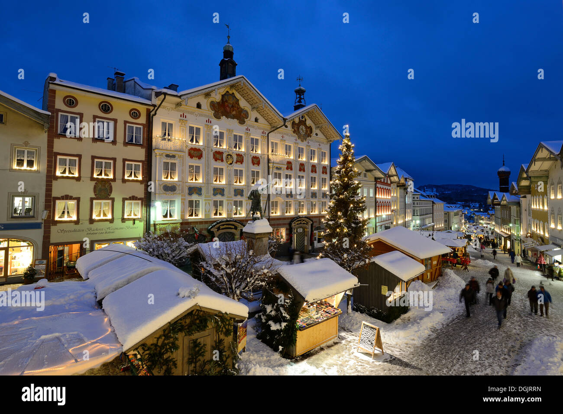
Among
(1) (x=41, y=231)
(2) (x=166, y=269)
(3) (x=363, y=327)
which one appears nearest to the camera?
(2) (x=166, y=269)

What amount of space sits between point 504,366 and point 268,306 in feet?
25.9

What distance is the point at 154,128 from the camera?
2248 centimetres

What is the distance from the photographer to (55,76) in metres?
18.7

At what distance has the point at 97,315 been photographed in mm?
6340

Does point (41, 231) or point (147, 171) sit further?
point (147, 171)

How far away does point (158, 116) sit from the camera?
22562 millimetres

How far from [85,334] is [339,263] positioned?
13.4m

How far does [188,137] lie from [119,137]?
17.4 ft

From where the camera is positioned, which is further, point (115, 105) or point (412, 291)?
point (115, 105)

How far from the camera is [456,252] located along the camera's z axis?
85.8ft

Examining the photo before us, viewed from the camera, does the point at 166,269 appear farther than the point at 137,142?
No

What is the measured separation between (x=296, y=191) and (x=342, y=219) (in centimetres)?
1474

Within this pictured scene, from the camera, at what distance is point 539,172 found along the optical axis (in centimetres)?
2962

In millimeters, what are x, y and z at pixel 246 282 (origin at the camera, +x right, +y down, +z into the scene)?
(-1386, 2977, 10633)

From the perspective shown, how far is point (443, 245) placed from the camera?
19328 mm

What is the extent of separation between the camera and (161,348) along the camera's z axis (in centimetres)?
587

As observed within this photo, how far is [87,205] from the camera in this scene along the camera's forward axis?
20.0 metres

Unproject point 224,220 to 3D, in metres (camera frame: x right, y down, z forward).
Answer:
(-5.42, 1.27, 25.58)

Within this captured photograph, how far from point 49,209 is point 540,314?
29.5 metres

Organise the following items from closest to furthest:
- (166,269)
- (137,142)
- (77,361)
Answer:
(77,361) → (166,269) → (137,142)

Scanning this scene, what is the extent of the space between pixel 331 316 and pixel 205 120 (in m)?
21.0

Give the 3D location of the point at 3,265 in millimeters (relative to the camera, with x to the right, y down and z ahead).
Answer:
(-18165, 3817, 17672)
